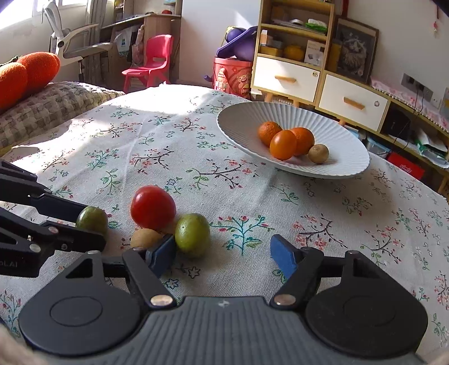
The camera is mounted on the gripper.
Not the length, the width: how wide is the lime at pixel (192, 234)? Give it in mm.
roughly 25 mm

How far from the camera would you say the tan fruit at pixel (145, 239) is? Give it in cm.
roughly 12.4 cm

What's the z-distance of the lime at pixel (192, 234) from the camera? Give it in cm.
roughly 13.6 cm

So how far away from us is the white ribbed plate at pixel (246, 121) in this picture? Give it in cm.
roughly 29.2 cm

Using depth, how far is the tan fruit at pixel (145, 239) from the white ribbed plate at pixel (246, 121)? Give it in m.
roughly 0.230 m

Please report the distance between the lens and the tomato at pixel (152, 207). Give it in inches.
roughly 6.0 in

